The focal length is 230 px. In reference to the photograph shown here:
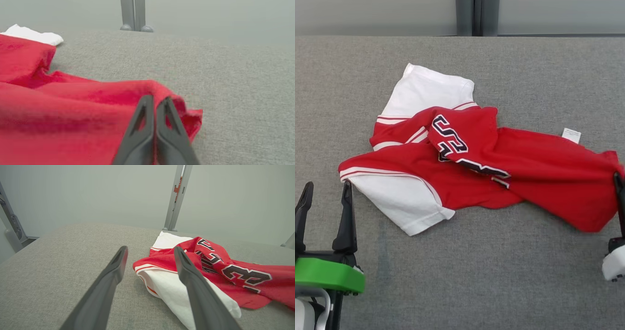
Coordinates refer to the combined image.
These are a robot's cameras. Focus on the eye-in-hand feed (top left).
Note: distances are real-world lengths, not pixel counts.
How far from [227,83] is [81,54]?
7.63 inches

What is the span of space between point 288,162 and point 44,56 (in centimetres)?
25.5

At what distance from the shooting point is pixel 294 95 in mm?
245

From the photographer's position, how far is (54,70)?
27.9cm

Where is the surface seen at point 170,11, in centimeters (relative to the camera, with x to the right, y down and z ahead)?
(6.9, -20.9, 67.4)

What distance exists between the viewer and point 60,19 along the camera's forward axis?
754 millimetres

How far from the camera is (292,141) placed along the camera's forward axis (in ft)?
0.642

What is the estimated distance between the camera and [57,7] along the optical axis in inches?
28.78

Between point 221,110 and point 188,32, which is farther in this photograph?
point 188,32

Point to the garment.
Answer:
[59, 121]

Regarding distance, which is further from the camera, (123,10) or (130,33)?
(123,10)

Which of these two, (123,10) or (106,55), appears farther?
(123,10)

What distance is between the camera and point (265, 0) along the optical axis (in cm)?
60.7

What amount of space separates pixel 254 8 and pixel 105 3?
42.7cm

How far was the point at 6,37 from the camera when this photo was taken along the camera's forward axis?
0.244 meters

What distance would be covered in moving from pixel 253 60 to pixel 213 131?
153 millimetres

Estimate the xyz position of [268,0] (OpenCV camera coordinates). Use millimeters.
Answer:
(321, -218, 605)

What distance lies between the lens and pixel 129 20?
2.355 ft
